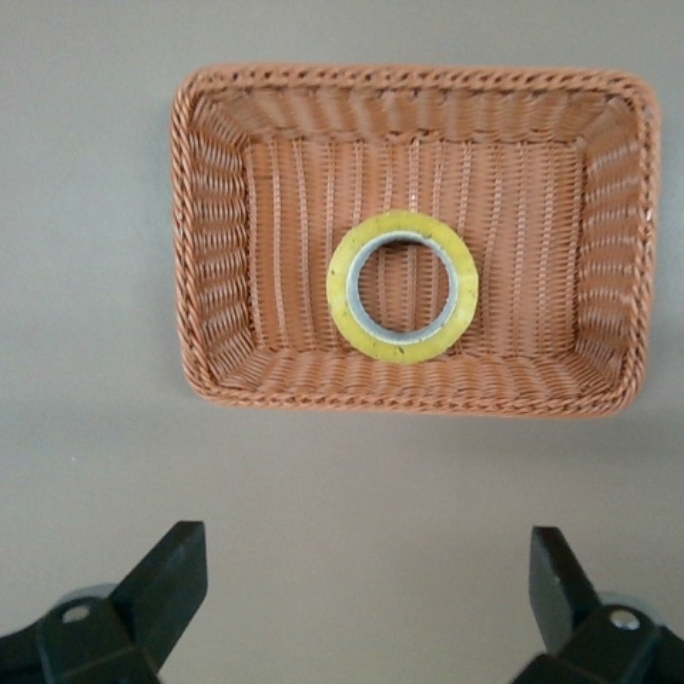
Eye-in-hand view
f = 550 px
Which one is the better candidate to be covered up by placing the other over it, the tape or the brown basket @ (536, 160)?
the tape
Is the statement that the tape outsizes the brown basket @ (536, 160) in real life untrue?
yes
